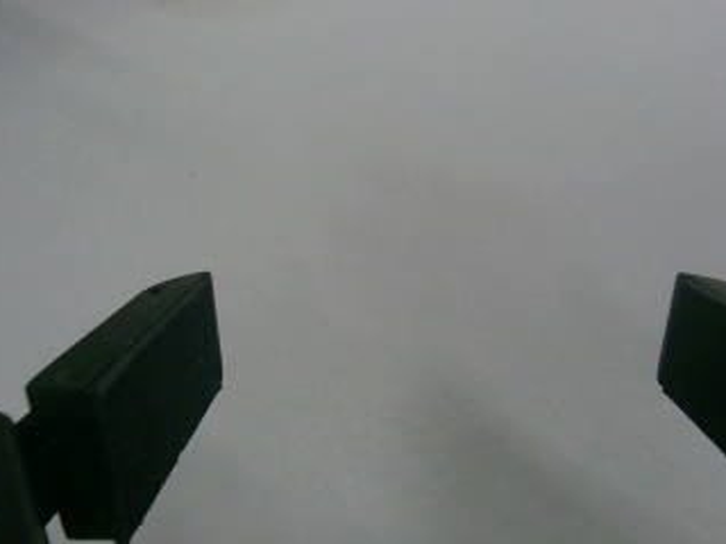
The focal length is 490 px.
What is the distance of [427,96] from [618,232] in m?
0.101

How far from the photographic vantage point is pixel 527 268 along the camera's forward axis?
0.553 feet

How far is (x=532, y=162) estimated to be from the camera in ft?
0.638

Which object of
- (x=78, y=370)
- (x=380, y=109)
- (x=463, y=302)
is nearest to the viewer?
(x=78, y=370)

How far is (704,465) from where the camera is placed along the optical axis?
0.131 meters

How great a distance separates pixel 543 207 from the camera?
182 mm

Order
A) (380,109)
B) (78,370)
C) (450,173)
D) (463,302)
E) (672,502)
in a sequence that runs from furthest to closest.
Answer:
(380,109), (450,173), (463,302), (672,502), (78,370)

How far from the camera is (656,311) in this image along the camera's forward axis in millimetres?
156

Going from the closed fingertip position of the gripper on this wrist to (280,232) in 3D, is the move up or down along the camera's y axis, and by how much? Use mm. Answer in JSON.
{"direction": "up", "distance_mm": 21}

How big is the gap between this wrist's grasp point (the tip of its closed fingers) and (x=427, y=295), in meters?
0.055

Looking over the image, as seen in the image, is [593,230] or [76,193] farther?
[76,193]

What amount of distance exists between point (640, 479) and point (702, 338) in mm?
70

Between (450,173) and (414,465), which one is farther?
(450,173)

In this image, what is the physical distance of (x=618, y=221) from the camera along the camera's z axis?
0.578 ft

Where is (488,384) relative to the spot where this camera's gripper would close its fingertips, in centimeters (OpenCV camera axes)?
(2.3, 2.8, 3.7)

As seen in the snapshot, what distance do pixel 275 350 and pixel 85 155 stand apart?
128 mm

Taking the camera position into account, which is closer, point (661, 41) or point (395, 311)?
point (395, 311)

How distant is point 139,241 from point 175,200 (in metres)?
0.021

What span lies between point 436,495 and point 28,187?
19.6cm

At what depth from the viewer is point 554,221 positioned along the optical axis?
0.585ft

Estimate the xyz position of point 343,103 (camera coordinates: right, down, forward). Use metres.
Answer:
(-0.008, -0.075, 0.221)

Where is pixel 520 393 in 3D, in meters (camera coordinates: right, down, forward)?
(0.048, 0.037, 0.146)

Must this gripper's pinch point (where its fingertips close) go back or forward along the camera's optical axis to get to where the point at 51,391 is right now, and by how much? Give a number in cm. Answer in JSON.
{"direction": "back", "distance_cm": 5.1}

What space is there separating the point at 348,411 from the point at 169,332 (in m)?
0.081

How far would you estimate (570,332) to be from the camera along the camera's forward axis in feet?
0.508

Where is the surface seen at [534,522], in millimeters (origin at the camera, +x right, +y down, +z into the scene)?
(46, 67, 128)

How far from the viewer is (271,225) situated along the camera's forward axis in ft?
0.613
